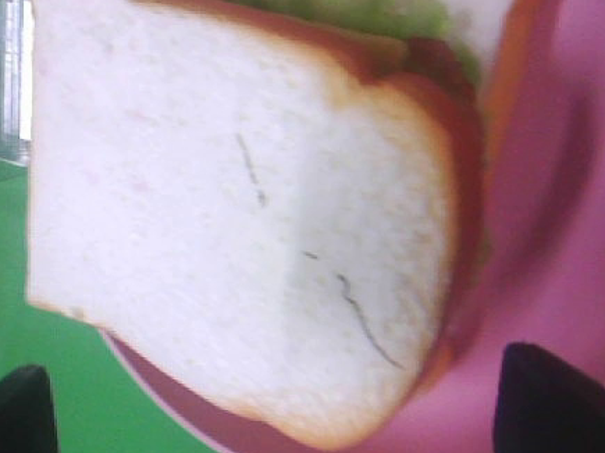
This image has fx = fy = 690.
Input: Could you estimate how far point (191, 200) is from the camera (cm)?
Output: 15
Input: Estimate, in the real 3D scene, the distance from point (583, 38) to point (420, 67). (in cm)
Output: 4
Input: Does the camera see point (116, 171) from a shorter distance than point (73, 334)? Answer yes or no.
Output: yes
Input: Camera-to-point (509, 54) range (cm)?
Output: 16
